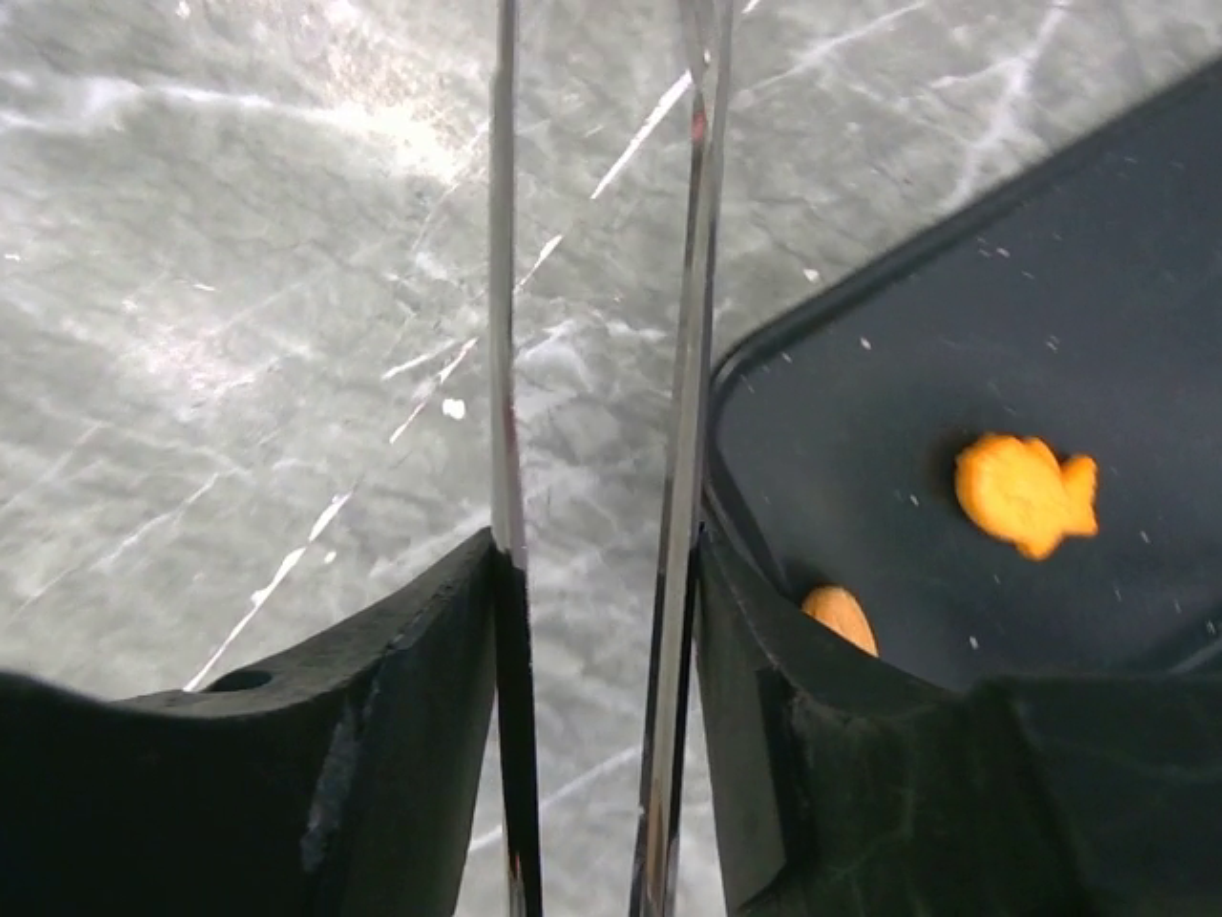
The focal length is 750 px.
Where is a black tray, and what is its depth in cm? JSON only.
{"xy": [1054, 314], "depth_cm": 26.3}
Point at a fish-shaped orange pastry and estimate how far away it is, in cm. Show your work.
Pixel: (1033, 501)
Edges: (1027, 438), (1027, 556)
Apparent size = 556 − 438 = 118 px
True size ≈ 4.3 cm
Distance from the camera = focal length × true size / apparent size = 750 × 4.3 / 118 = 27.3 cm
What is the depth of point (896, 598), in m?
0.277
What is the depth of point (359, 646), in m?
0.088
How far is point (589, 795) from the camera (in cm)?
27.3
